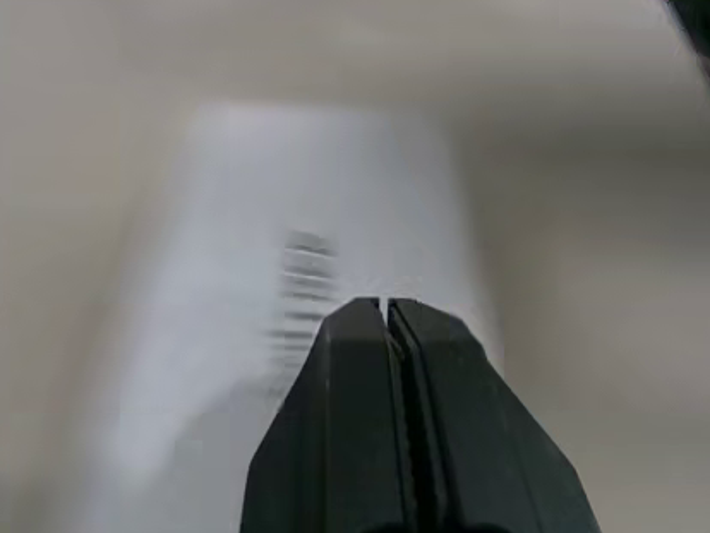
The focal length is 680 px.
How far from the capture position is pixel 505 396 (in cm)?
7.1

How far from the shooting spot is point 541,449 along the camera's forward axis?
0.07m

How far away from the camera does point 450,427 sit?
0.07m

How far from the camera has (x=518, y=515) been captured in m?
0.06

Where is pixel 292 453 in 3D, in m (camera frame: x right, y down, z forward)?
(-0.006, 0.018, 0.066)

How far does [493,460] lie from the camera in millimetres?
64

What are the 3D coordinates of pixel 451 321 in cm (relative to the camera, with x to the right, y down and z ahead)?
(1.2, 0.7, 8.4)

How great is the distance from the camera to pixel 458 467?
6.3cm

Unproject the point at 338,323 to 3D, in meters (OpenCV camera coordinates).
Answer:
(-0.002, 0.007, 0.083)

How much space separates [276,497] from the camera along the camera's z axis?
62 millimetres

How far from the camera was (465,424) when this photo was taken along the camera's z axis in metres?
0.07

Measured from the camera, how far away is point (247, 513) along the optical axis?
0.203ft
